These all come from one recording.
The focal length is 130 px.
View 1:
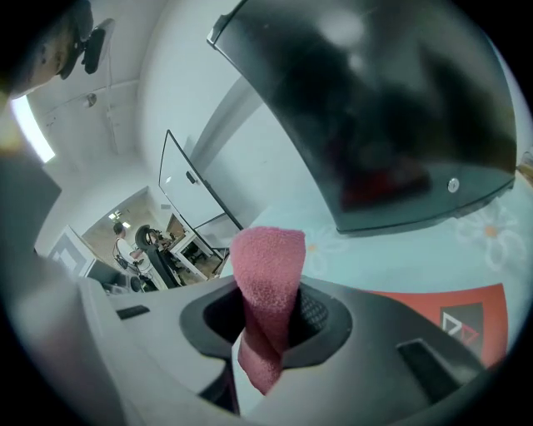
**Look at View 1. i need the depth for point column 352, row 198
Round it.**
17 cm.

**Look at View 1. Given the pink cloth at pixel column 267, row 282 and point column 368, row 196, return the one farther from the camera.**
Point column 368, row 196.

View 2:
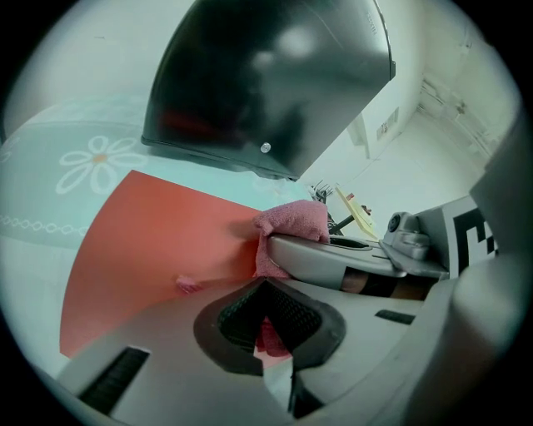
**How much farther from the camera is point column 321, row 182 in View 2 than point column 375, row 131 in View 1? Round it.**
175 cm.

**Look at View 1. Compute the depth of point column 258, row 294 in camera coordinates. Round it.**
7 cm.

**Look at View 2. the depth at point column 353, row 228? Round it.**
177 cm.

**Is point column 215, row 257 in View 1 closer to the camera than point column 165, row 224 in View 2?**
No.

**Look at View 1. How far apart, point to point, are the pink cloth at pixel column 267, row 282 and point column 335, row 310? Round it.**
4 cm.

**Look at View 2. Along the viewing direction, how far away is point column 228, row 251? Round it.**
11 cm.

